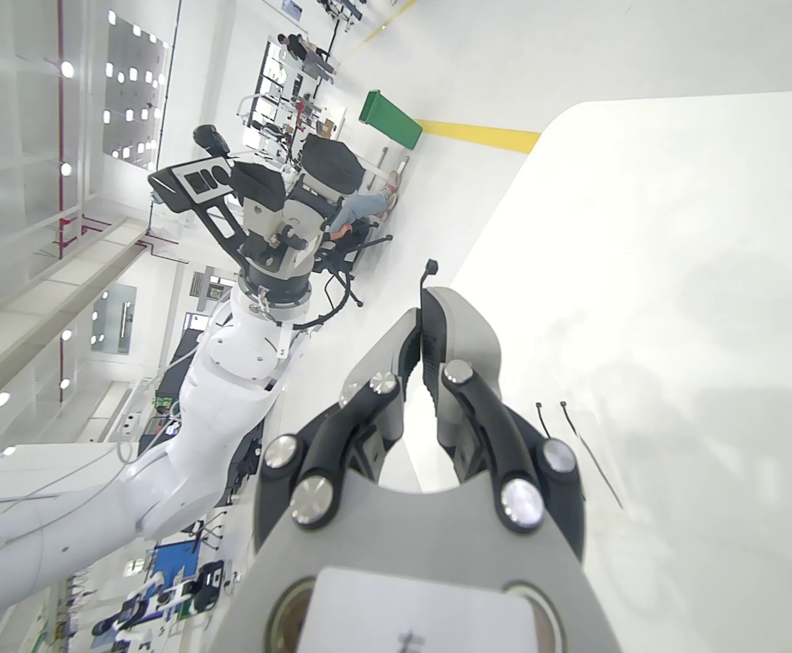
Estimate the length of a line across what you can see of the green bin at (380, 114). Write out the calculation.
Physical size: about 48.7 cm
Opposite edges: (364, 103), (419, 134)
Size in pixels = sqrt((419 - 364)^2 + (134 - 103)^2) = 63 px
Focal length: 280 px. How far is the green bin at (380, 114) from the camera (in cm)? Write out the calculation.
Distance from the camera = focal length * physical size / size in pixels = 280 * 48.7 / 63 = 216.4 cm
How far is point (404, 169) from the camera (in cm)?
247.8
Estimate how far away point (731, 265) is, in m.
0.225
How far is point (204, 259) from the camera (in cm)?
646.8
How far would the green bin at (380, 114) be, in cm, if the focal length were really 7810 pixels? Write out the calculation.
Distance from the camera = focal length * physical size / size in pixels = 7810 * 48.7 / 63 = 6037.3 cm
